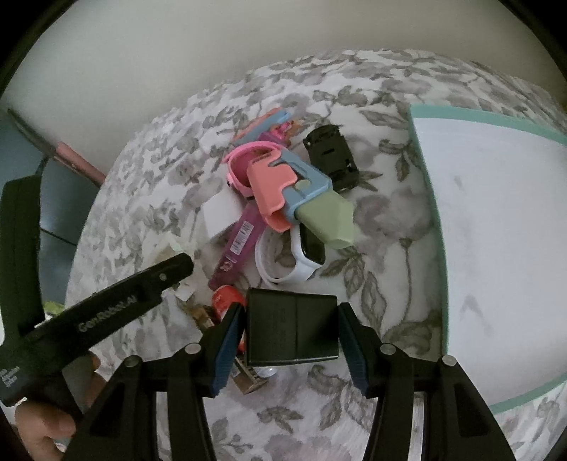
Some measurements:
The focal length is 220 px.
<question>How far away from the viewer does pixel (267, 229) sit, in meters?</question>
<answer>Maybe 0.171 m.</answer>
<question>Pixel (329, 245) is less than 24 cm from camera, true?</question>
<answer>yes</answer>
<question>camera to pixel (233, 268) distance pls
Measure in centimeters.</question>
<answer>17.1 cm, roughly.</answer>
